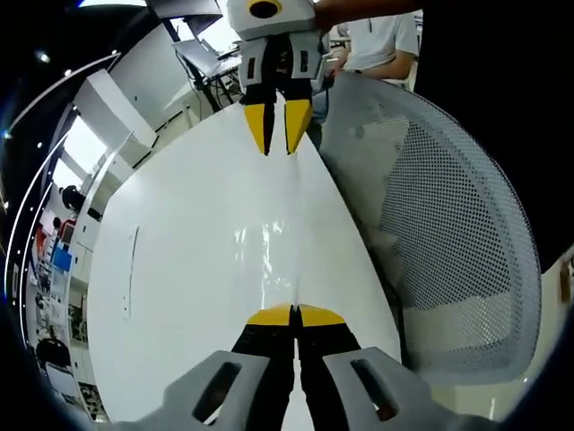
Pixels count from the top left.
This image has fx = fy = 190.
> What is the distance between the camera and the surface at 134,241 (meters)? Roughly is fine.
0.44m.
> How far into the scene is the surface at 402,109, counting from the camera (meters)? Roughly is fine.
0.18m.
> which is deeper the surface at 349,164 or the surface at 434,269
The surface at 349,164.
